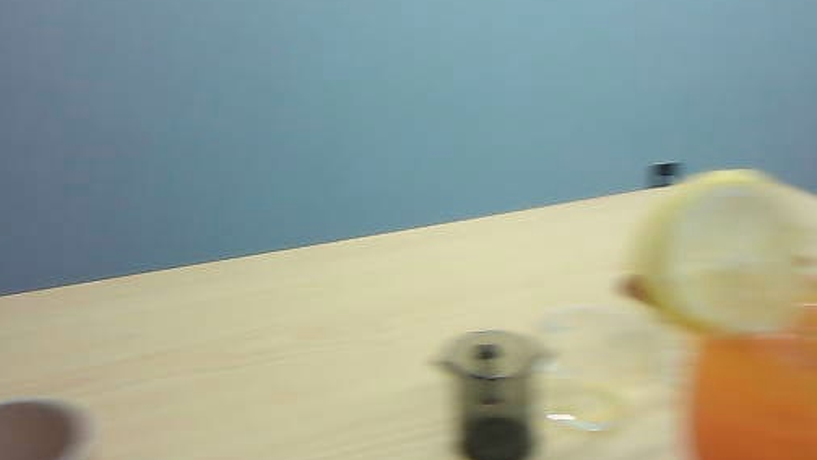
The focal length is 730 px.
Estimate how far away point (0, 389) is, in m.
0.518
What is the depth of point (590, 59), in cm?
212.7
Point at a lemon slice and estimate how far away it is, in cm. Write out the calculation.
Pixel: (715, 254)
Edges: (709, 173), (722, 331)
Apparent span = √((722 − 709)² + (331 − 173)²) = 159 px
Actual span ≈ 4.4 cm
Distance from the camera = focal length × actual span / apparent span = 730 × 4.4 / 159 = 20.2 cm
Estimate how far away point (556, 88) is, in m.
2.106
